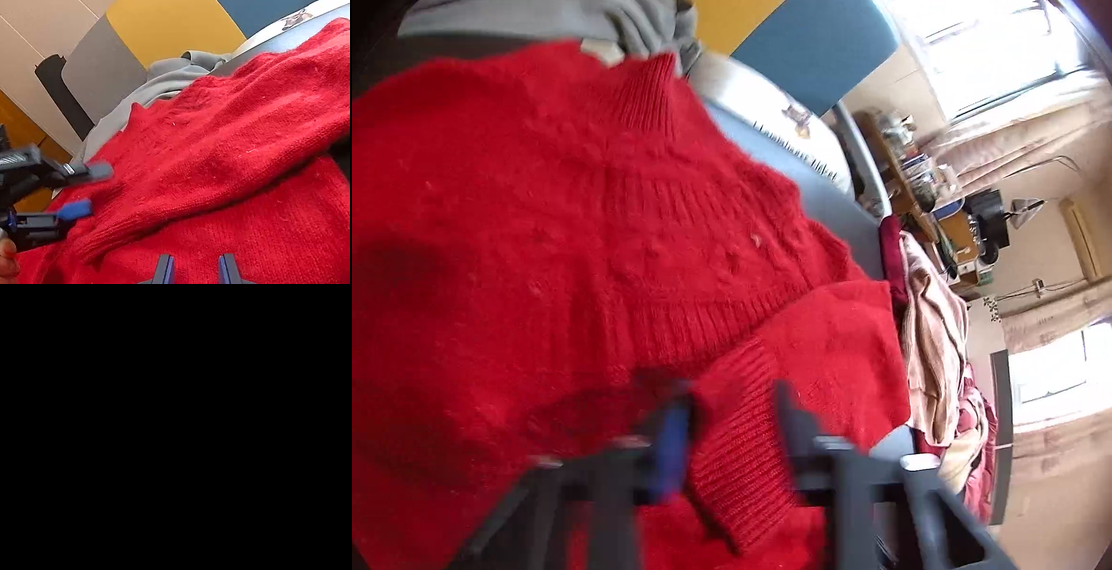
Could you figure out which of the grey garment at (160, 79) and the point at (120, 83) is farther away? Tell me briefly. The point at (120, 83) is further.
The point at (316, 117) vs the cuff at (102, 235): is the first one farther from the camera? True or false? false
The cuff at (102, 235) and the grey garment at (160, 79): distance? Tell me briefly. My estimate is 0.701 meters.
